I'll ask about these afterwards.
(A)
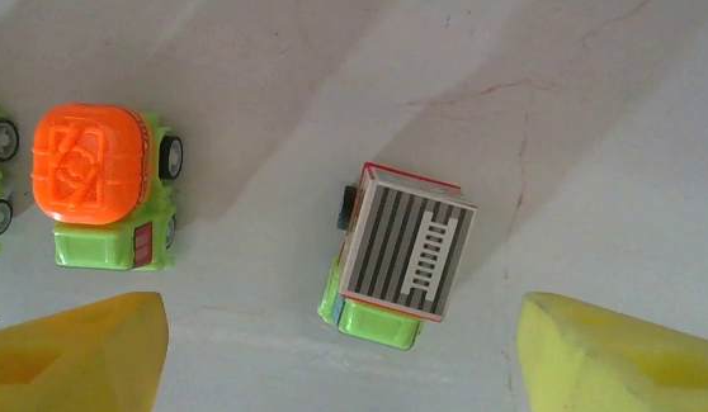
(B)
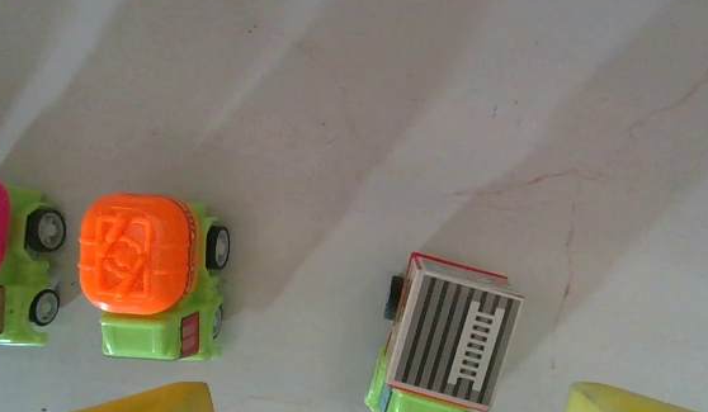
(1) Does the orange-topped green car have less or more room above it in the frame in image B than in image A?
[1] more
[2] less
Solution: [1] more
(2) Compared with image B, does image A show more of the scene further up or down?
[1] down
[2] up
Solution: [1] down
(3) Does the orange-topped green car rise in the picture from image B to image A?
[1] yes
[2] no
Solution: [1] yes
